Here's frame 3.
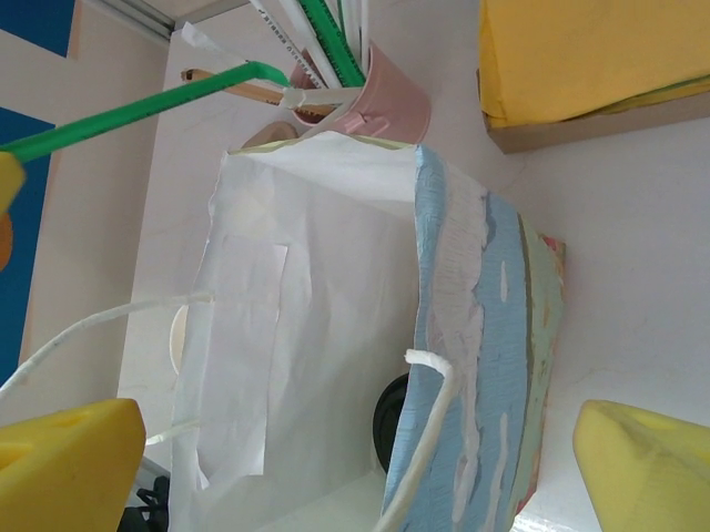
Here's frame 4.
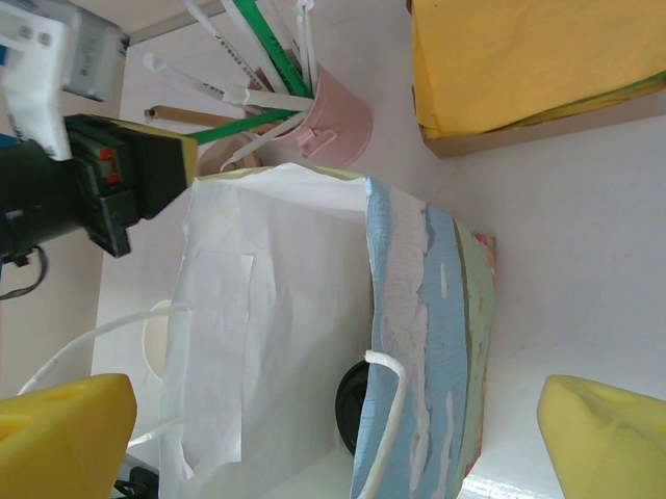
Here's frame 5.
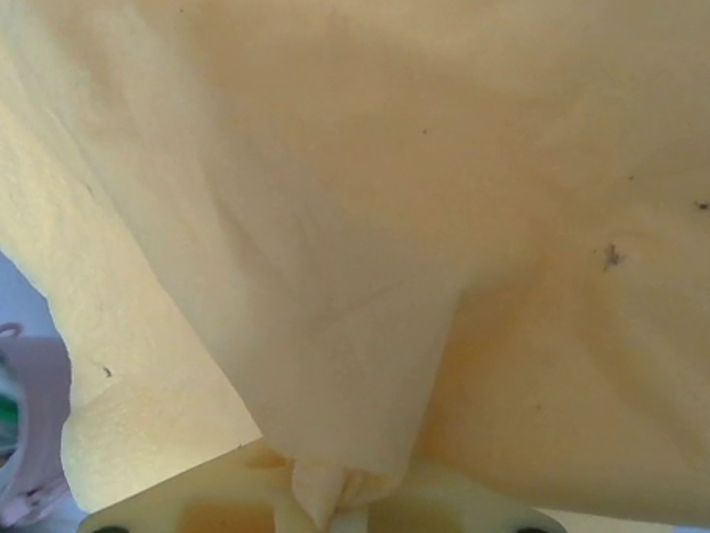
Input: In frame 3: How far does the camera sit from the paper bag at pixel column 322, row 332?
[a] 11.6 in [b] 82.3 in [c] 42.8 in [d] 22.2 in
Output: a
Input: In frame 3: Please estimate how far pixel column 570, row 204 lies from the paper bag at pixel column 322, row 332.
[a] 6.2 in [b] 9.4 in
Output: b
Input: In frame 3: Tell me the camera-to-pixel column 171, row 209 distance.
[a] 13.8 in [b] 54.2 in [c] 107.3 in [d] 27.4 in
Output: d
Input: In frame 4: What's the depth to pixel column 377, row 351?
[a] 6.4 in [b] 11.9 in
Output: a
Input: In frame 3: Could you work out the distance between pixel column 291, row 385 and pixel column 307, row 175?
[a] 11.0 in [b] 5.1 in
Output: b
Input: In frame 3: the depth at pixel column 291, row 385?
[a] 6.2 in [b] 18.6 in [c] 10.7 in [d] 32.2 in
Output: c
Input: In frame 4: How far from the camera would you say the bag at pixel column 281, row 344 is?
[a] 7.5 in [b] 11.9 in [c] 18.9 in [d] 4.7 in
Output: b
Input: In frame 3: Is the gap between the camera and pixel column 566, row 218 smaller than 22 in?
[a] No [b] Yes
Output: b
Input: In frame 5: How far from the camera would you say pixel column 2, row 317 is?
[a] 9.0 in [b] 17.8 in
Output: b
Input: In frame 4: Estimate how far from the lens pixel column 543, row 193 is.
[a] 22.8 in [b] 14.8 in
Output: b
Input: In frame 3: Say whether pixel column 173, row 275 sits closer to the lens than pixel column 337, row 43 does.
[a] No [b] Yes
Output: a
